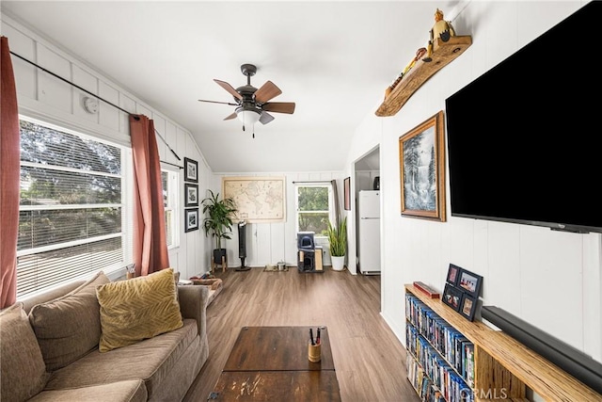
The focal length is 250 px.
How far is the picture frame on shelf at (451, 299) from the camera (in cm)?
159.6
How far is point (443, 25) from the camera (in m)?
1.463
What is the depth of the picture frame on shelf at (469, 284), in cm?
149.5
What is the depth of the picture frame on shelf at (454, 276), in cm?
163.3
